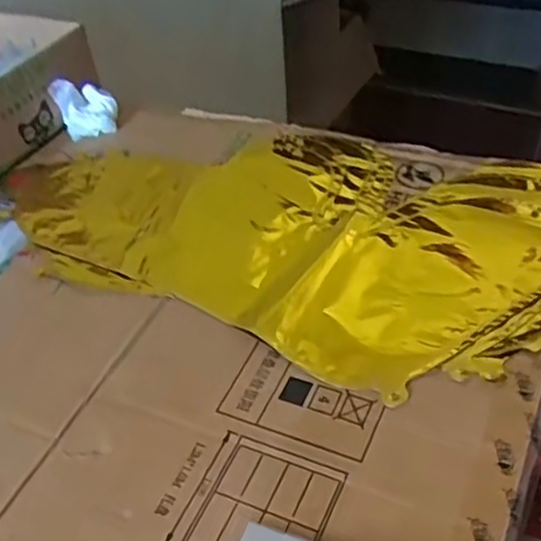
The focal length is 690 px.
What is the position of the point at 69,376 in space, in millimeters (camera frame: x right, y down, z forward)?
(-127, 67, 426)

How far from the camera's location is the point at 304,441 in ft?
1.244

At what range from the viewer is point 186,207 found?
1.784 ft

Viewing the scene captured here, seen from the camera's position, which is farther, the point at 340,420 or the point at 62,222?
the point at 62,222

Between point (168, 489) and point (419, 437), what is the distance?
0.467ft

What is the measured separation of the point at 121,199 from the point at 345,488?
313mm

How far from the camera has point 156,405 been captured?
40.4cm

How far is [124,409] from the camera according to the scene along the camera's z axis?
40.3 centimetres

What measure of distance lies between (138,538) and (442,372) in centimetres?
20.0

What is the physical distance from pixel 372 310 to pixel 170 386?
0.143m

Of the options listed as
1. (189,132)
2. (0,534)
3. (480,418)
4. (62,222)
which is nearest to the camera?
(0,534)

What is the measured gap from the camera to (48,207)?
56.8cm

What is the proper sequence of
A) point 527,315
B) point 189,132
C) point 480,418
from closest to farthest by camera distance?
point 480,418, point 527,315, point 189,132

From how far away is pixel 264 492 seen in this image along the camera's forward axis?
1.171 ft

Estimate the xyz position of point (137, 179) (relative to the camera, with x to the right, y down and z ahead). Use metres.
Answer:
(-0.110, -0.074, 0.584)

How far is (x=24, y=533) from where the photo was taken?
13.57 inches

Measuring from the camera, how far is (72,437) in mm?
390

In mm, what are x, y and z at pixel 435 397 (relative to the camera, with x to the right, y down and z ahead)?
(96, 74, 397)

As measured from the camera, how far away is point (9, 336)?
18.09 inches

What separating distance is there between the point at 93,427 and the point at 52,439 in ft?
0.078

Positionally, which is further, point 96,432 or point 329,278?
point 329,278

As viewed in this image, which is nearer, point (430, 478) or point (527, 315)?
point (430, 478)

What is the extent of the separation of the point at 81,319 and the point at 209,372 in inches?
4.23
